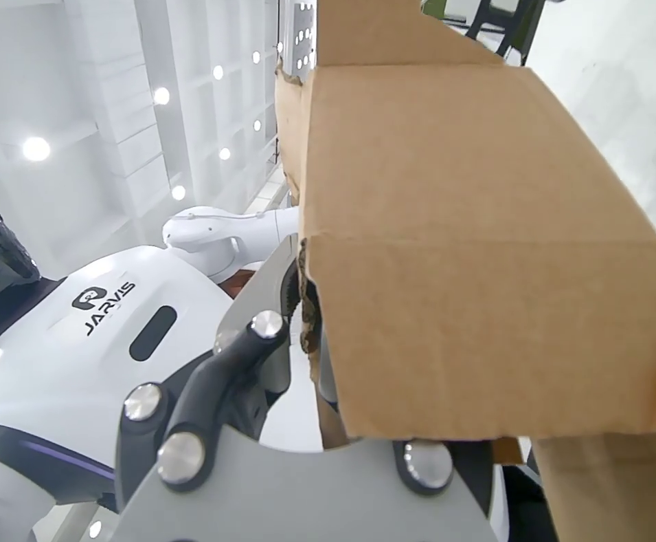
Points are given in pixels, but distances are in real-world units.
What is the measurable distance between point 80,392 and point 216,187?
561.0cm

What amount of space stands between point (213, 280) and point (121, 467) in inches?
21.36

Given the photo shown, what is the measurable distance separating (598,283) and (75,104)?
4968 millimetres

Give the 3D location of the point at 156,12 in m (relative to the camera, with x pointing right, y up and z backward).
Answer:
(-2.232, 3.310, -3.642)

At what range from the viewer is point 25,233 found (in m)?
3.274

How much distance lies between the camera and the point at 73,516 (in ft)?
11.009

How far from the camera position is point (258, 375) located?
0.082m

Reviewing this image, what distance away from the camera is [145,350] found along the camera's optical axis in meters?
0.349

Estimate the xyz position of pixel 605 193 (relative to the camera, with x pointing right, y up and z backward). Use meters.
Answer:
(0.066, 0.018, -0.073)

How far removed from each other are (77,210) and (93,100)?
4.354 ft

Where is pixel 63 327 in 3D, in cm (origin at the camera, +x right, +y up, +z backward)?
(-26.9, -5.8, -32.4)

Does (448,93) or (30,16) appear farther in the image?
(30,16)

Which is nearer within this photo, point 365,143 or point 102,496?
point 365,143

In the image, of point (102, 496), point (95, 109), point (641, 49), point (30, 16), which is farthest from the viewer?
point (95, 109)

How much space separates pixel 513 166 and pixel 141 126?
502.4 cm

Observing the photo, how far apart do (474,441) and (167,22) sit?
5.286 metres

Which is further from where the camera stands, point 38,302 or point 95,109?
point 95,109

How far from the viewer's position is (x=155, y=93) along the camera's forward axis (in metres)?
4.162

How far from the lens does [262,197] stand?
641.3cm

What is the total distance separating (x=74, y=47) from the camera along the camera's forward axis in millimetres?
3162

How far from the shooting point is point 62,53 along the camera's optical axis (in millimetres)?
3164

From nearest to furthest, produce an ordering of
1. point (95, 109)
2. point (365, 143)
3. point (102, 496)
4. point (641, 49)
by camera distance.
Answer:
point (365, 143) < point (641, 49) < point (102, 496) < point (95, 109)

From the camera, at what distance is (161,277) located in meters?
0.395
